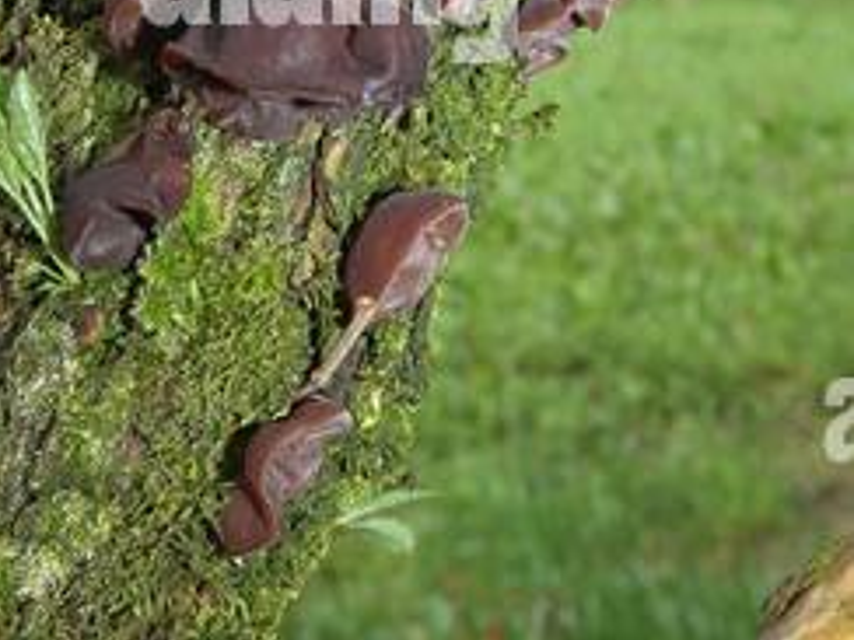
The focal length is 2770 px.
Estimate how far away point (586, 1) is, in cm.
63.0
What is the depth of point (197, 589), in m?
0.624
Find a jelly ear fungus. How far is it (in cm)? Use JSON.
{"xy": [127, 197], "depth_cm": 58.9}
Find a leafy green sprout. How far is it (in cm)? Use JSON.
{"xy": [15, 159], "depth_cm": 59.9}
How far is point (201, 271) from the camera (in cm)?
60.4
